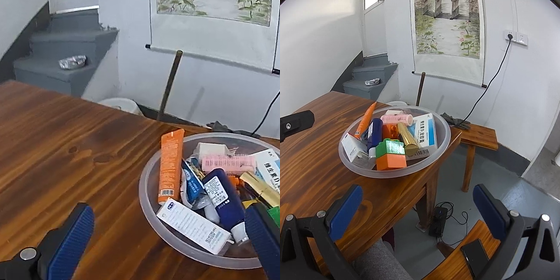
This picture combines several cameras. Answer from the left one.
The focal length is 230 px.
**Width across the white carton located at (192, 226), please. Answer in millimetres.**
25 mm

**Estimate the true distance between the dark blue bottle located at (223, 196) and the orange tube located at (170, 168). Answer in millimetres.**
79 mm

**Where along the depth axis is the orange tube located at (170, 168), counting from the camera? Answer in millimetres.**
285 mm

**Depth estimate for the dark blue bottle located at (223, 196), please. Answer in millimetres.**
232 mm

